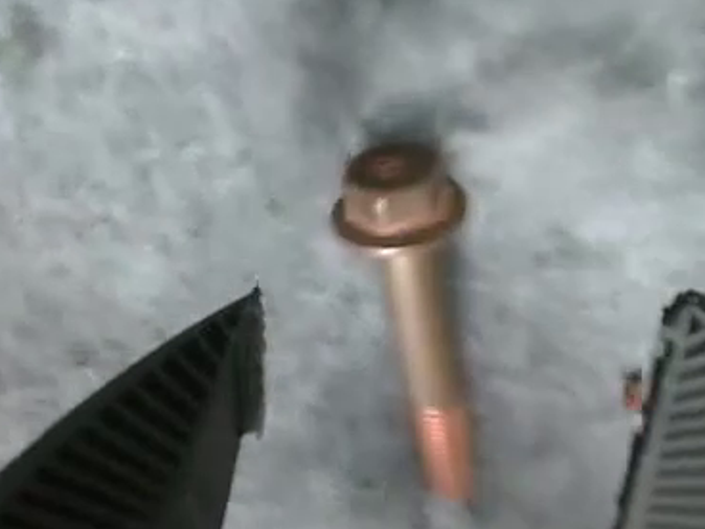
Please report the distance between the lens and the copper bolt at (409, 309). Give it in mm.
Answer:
148 mm
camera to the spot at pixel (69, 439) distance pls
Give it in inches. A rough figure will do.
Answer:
4 in
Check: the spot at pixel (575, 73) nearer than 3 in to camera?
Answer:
no
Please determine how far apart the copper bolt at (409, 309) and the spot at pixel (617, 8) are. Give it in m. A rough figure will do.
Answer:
0.06 m
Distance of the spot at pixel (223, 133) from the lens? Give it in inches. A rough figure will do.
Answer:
5 in
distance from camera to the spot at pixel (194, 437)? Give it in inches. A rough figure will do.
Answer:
4 in
